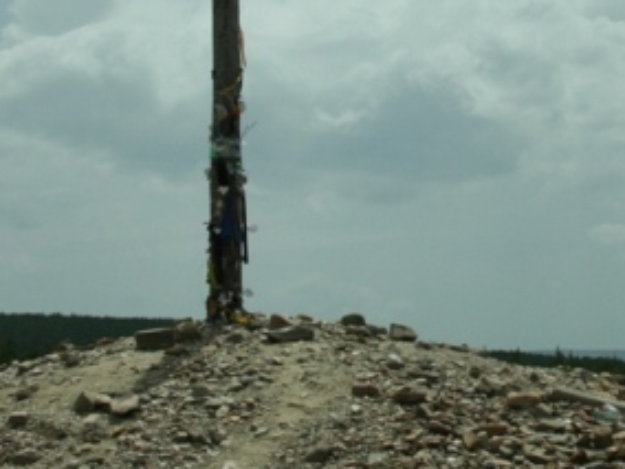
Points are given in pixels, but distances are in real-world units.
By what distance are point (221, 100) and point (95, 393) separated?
3.71 meters

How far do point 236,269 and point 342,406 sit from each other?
3.10 m

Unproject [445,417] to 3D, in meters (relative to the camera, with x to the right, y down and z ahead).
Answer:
(1.31, 1.78, 15.73)

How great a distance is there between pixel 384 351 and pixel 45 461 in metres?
4.22

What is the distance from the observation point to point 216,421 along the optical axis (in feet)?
49.8

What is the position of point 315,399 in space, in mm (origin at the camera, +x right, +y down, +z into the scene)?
(45, 1596, 15761)

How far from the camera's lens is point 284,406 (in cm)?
1552

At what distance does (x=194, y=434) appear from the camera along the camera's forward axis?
14.9 m

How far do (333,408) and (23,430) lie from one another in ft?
9.83

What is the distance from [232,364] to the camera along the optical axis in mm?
16599

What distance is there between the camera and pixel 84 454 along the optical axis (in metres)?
14.8

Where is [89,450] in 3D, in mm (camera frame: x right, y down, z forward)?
(-1977, 1920, 14818)

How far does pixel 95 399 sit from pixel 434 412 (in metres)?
3.26

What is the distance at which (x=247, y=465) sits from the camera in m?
14.3

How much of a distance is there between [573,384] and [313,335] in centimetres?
300

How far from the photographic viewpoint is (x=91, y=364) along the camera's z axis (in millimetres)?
17657

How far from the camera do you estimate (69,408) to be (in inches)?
635

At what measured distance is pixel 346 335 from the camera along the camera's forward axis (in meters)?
18.2

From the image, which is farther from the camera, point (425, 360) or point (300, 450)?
point (425, 360)
